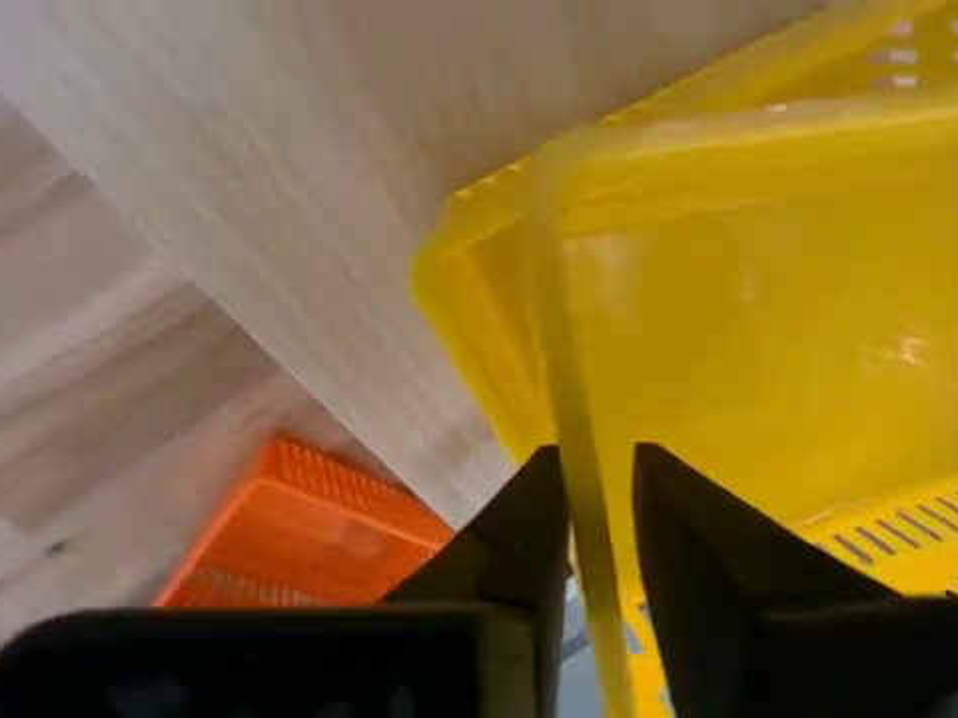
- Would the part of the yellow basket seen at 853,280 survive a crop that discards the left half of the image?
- yes
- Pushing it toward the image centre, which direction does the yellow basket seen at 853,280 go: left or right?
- left
